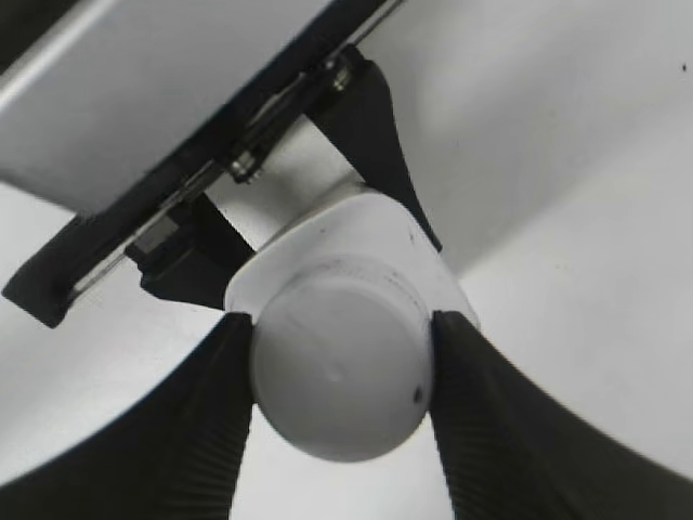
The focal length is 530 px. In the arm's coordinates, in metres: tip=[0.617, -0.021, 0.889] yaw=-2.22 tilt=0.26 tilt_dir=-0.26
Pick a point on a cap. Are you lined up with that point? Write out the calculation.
Cap: pixel (338, 374)
Spot straight below the gripper: (343, 351)
Error right in the image ≈ 0.000 m
Error up in the image ≈ 0.004 m
Image right, in the arm's axes = (cos(yaw), sin(yaw)) = (cos(-2.22), sin(-2.22)) = (-0.605, -0.797)
Image up, in the arm's axes = (-sin(yaw), cos(yaw)) = (0.797, -0.605)
Move = error right · image right + error up · image up = 0.000 · (-0.605, -0.797) + 0.004 · (0.797, -0.605) = (0.003, -0.002) m
Target = tip + move = (0.617, -0.021) + (0.003, -0.002) = (0.620, -0.023) m
Length of the move = √(0.003² + (-0.002)²) = 0.004 m
Lined up (within 0.02 m)? 0.004 < 0.02, so yes
